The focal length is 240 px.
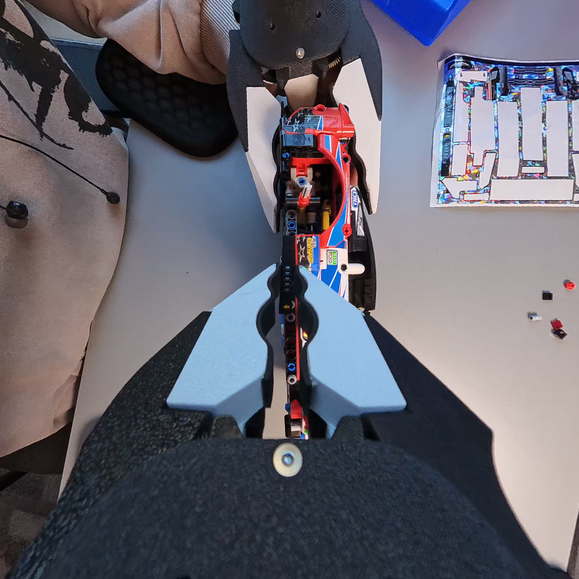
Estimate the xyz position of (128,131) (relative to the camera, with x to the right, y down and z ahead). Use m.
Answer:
(-0.195, -0.190, 0.294)

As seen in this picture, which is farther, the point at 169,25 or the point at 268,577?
the point at 169,25

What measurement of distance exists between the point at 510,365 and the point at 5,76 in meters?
0.526

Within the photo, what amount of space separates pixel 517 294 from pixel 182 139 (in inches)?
16.10

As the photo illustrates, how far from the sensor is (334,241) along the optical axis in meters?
0.157

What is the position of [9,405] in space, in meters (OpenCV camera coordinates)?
(-0.267, 0.111, 0.232)

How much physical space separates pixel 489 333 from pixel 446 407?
0.273 meters

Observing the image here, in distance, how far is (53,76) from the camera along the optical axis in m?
0.214

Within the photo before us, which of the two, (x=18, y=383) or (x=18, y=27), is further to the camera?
(x=18, y=383)

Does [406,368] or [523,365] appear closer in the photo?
[406,368]

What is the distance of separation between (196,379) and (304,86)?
0.220 m

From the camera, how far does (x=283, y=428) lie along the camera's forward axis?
281 mm

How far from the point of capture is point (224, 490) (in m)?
0.045

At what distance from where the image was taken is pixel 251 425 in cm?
28.2

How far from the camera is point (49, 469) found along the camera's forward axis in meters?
0.355

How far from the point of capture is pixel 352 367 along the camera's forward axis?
7.4 cm

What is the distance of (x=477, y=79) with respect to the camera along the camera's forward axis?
0.267 m

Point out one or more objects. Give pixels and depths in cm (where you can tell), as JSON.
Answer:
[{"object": "blue bin", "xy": [416, 15], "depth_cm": 24.8}, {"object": "shiny sticker sheet", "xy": [507, 131], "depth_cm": 26.4}, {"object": "thin black beam", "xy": [288, 282]}]
